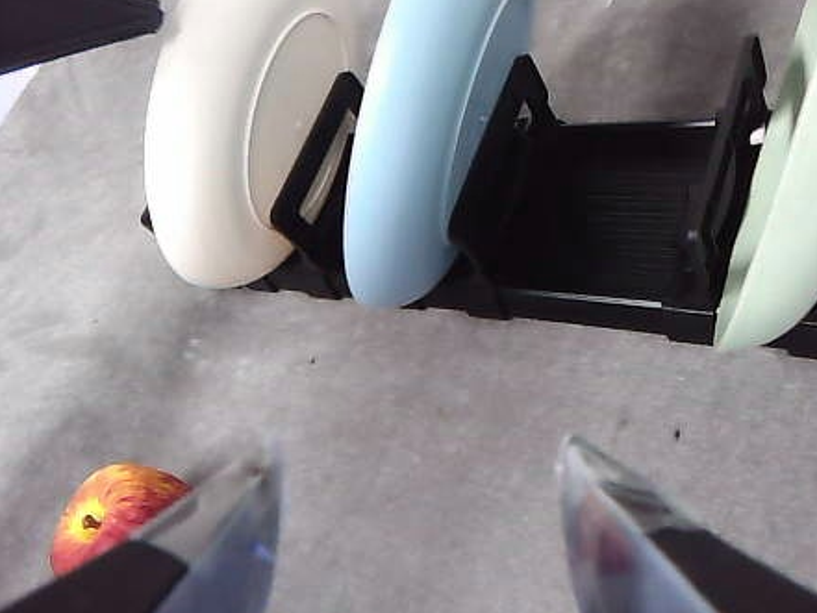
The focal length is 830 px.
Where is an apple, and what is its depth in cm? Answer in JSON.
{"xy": [123, 497], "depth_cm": 41.5}
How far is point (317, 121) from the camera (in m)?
0.468
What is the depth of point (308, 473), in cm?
44.6
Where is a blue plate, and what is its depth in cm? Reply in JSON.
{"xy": [456, 26], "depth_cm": 30.2}
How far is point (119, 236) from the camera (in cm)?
65.5
